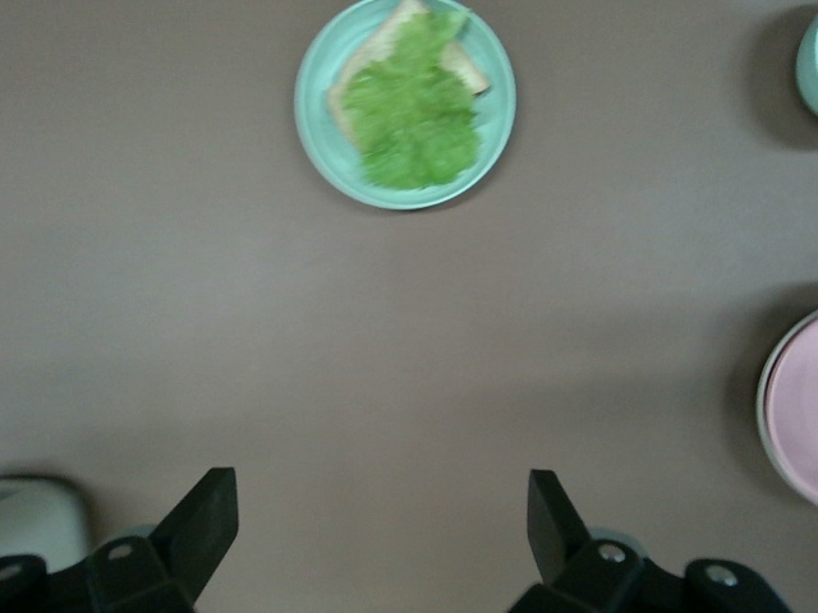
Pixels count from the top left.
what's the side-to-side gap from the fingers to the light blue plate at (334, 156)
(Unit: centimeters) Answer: Left by 6.4 cm.
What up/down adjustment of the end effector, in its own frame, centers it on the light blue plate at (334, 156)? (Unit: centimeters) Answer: Up by 18.1 cm.
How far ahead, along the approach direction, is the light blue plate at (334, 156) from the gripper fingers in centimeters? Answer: 31.6 cm.
